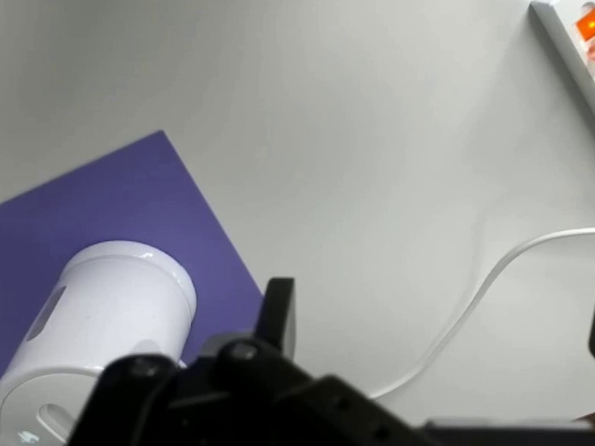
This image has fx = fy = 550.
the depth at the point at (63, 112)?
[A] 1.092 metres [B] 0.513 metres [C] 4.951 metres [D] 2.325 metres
[B] 0.513 metres
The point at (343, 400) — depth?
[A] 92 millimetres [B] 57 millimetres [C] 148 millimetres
[A] 92 millimetres
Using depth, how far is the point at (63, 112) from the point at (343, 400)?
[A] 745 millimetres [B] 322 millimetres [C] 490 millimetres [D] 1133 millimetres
[C] 490 millimetres
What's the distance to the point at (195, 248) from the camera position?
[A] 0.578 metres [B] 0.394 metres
[A] 0.578 metres
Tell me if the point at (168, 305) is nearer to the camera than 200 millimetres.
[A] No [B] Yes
[A] No
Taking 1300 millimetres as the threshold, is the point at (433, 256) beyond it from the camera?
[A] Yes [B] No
[B] No
